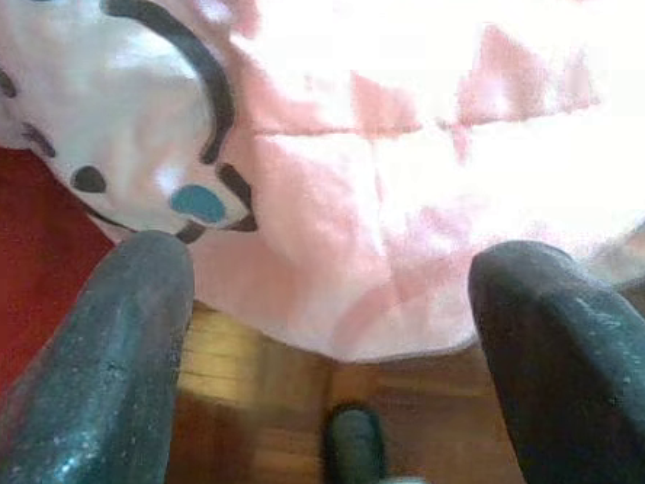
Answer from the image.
- estimated depth of point <536, 462> (millimetres): 82
- farthest of point <513, 201> and point <217, 179>: point <217, 179>
- point <372, 333> observed depth (millimetres): 198
- distance point <536, 462> to point <372, 333> (millimetres): 117
- depth of point <345, 73> (millimetres): 153
- measured depth of point <371, 112> (millimetres): 154
- point <371, 112>–point <217, 179> distance (millimetres): 65
- distance from point <513, 201> to point <392, 96> (millimetres): 47
